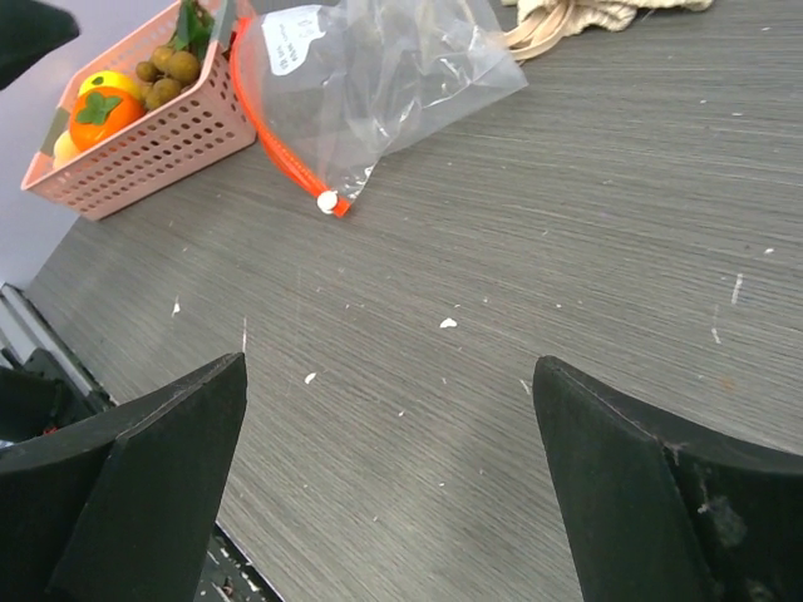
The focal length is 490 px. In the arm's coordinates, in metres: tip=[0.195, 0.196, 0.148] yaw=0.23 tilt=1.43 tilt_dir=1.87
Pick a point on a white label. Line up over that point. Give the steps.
White label: pixel (291, 30)
Where the gripper would land: (517, 462)
Error right in the picture ~ -0.102 m
Error up in the picture ~ 0.309 m
Picture right, in the arm's axes = (cos(yaw), sin(yaw)) = (cos(0.23), sin(0.23)) = (0.974, 0.228)
Picture up, in the arm's axes = (-sin(yaw), cos(yaw)) = (-0.228, 0.974)
Move = error right * picture right + error up * picture up = -0.102 * (0.974, 0.228) + 0.309 * (-0.228, 0.974) = (-0.170, 0.278) m
Goal = tip + move = (0.195, 0.196) + (-0.170, 0.278) = (0.025, 0.474) m
Distance to move = sqrt((-0.170)**2 + 0.278**2) = 0.326 m
Lined up before the move (within 0.02 m)? 0.326 >= 0.02, so no
